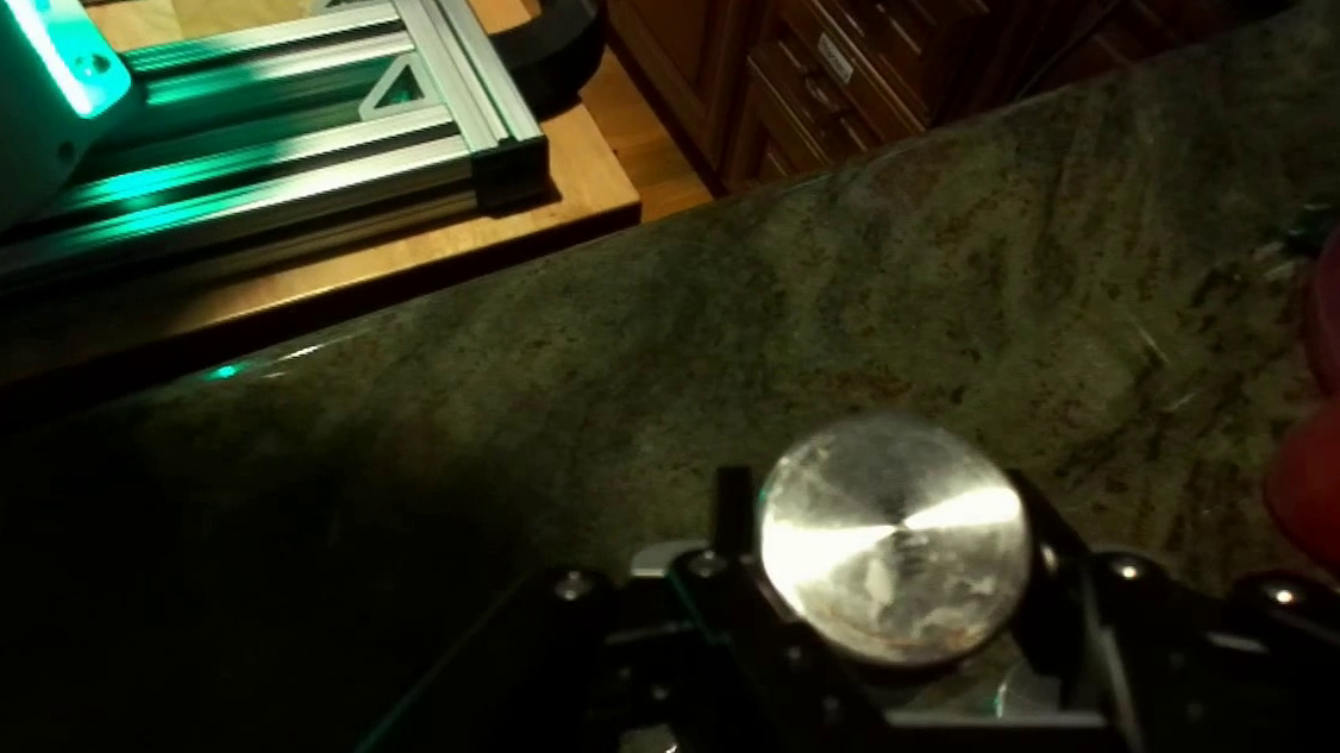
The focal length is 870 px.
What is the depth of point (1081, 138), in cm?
45.5
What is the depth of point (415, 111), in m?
0.42
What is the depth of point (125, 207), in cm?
36.7
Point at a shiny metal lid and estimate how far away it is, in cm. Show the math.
Location: (895, 559)
Opposite edges: (788, 449), (1001, 628)
Apparent size = sqrt((1001 - 788)^2 + (628 - 449)^2) = 278 px
Physical size: about 4.5 cm
Distance = focal length * physical size / apparent size = 870 * 4.5 / 278 = 14.1 cm
